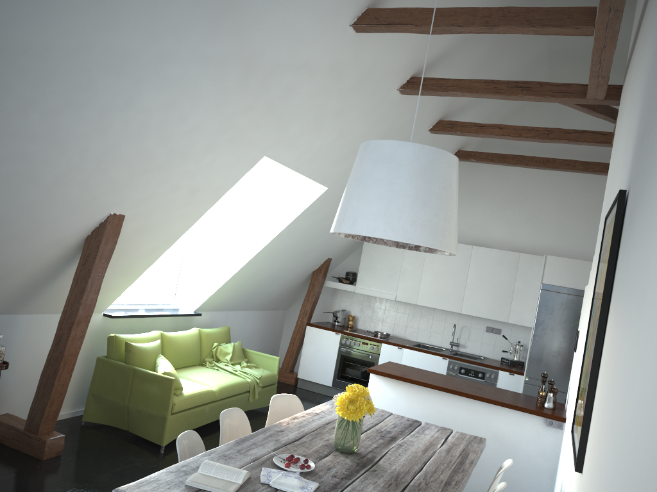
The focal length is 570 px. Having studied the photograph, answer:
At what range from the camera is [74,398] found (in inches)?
203

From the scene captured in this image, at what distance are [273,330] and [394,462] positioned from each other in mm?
5606

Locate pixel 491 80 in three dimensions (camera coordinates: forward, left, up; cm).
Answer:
(496, -142, 145)

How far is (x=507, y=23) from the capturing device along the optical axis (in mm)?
3654

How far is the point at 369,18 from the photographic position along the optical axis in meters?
4.02

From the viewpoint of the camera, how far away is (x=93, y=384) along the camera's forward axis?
5035 millimetres

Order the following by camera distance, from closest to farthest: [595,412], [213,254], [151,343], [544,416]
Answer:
[595,412]
[544,416]
[151,343]
[213,254]

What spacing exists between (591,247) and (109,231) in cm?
594

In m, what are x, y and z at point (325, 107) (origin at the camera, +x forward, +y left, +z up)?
(4.79, 0.02, 1.16)

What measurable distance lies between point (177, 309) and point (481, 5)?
450cm

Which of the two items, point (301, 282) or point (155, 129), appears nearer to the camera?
point (155, 129)

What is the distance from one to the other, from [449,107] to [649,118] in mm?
4478

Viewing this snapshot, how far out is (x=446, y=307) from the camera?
24.7 feet

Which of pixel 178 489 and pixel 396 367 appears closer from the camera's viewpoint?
pixel 178 489

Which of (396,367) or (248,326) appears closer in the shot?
(396,367)

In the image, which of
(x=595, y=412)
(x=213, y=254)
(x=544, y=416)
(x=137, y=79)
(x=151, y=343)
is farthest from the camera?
(x=213, y=254)

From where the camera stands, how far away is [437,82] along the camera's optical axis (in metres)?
5.15

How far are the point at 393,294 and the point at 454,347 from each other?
44.7 inches

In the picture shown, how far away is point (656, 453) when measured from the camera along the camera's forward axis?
0.98 metres

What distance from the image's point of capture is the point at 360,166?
9.74ft

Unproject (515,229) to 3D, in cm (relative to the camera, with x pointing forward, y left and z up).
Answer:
(775, -255, 22)

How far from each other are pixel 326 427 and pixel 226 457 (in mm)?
939

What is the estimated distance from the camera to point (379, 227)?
2.78 meters
